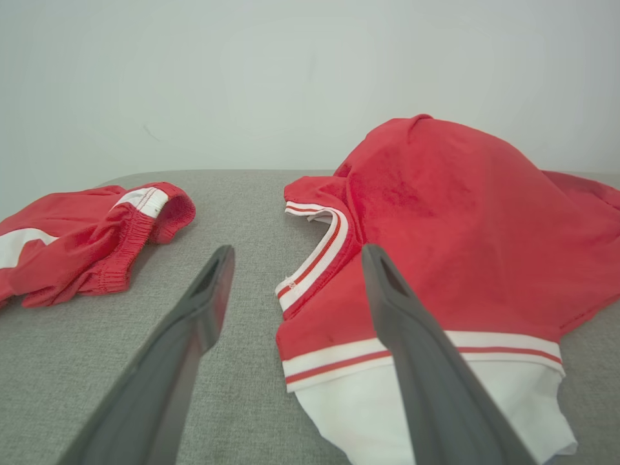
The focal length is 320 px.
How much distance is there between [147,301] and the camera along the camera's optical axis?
24.0 cm

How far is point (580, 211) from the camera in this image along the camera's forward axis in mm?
269

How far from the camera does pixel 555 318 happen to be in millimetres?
211

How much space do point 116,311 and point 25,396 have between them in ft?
0.247

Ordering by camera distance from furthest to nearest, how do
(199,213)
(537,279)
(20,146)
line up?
(20,146)
(199,213)
(537,279)

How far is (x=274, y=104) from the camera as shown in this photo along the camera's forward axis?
593 mm

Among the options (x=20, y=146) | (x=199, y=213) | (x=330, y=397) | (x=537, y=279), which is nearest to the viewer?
(x=330, y=397)

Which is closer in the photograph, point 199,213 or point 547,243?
point 547,243

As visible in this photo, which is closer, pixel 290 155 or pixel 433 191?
pixel 433 191

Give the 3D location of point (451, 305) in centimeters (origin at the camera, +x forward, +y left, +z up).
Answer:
(21.4, -9.5, -4.9)

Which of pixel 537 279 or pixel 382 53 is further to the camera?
pixel 382 53

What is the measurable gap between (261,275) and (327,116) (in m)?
0.432

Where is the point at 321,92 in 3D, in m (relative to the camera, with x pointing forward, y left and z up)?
(0.583, -0.021, 0.256)

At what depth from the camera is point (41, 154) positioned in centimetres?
62.9

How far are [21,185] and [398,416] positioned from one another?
881 mm

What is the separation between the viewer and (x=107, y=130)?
24.00 inches

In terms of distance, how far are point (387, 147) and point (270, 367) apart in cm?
19.7

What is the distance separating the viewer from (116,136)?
616 millimetres

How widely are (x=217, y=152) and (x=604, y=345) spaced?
2.040 ft

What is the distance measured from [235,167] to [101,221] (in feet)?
1.375

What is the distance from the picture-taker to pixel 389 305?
9.1 cm

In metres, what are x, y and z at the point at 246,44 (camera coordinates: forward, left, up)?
(0.545, 0.110, 0.325)

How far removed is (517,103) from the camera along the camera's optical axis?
0.593m
